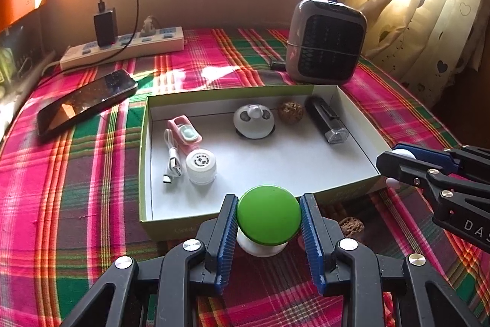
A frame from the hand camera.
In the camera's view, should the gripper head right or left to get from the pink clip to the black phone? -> left
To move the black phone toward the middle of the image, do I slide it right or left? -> right
